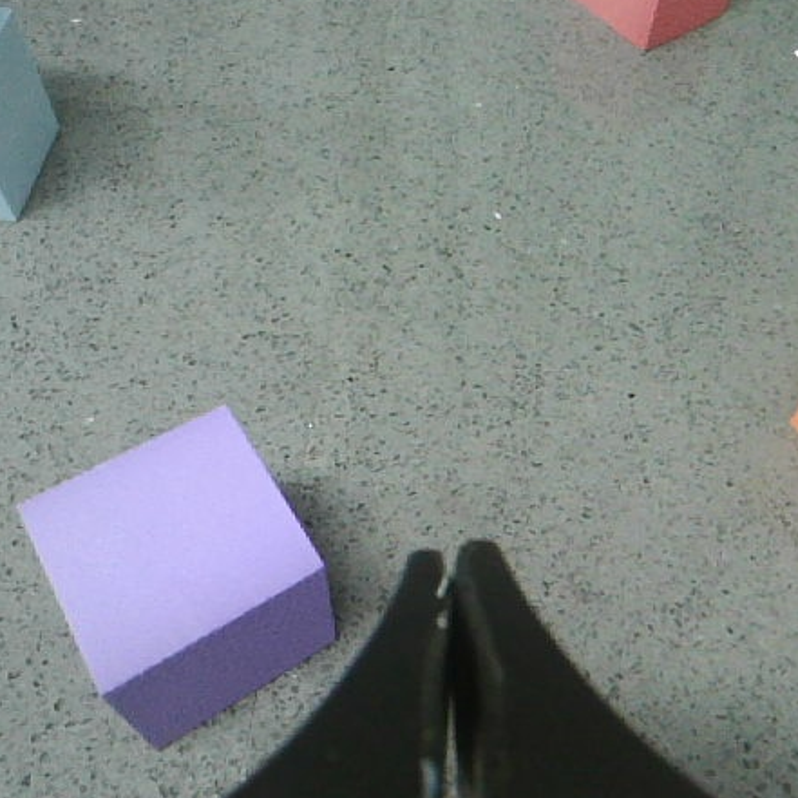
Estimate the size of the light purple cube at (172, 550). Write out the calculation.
Actual span ≈ 8.1 cm
Edge pixels: (124, 453), (245, 696)
Span in the image = √((245 - 124)² + (696 - 453)²) = 271 px
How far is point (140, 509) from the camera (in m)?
0.242
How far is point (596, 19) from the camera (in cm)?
47.8
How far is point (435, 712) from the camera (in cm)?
8.3
